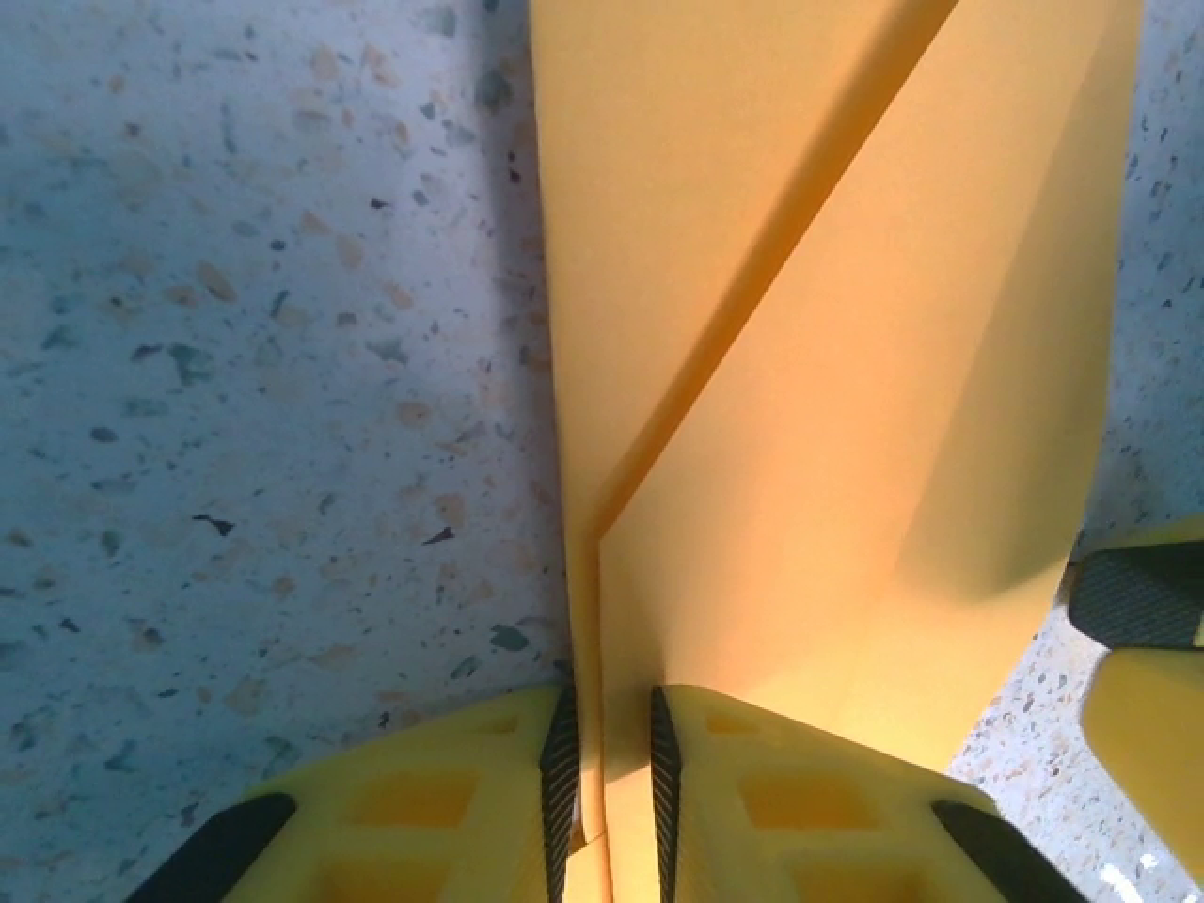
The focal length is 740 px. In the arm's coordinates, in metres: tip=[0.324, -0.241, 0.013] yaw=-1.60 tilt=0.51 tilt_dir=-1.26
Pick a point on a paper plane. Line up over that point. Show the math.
Paper plane: at (845, 377)
Where the gripper would land: (611, 719)
Error right in the picture ≈ 0.033 m
Error up in the picture ≈ 0.041 m
Picture right, in the arm's axes = (cos(yaw), sin(yaw)) = (cos(-1.60), sin(-1.60)) = (-0.029, -1.000)
Picture up, in the arm's axes = (-sin(yaw), cos(yaw)) = (1.000, -0.029)
Move = error right × picture right + error up × picture up = 0.033 × (-0.029, -1.000) + 0.041 × (1.000, -0.029) = (0.040, -0.034) m
New position = tip + move = (0.324, -0.241) + (0.040, -0.034) = (0.364, -0.275) m
Length of the move = √(0.040² + (-0.034)²) = 0.052 m
Lined up to begin with (within 0.02 m)? 0.052 ≥ 0.02, so no
